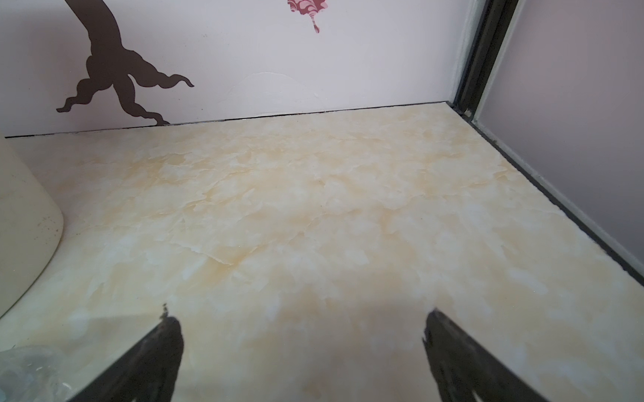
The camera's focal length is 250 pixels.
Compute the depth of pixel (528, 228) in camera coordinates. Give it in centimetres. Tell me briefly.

The distance between the lens and pixel (528, 228) is 24.6 centimetres.

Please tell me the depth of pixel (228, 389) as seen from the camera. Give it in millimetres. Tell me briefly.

The distance from the camera to pixel (228, 389) is 160 millimetres.

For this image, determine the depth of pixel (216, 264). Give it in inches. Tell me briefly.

From the viewpoint of this photo, pixel (216, 264) is 8.7 inches away.

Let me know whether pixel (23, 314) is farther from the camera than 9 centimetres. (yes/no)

Yes

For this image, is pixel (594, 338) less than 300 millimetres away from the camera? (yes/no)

Yes

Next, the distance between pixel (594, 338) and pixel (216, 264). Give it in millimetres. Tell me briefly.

The real-world distance between pixel (594, 338) and pixel (216, 264) is approximately 275 millimetres.

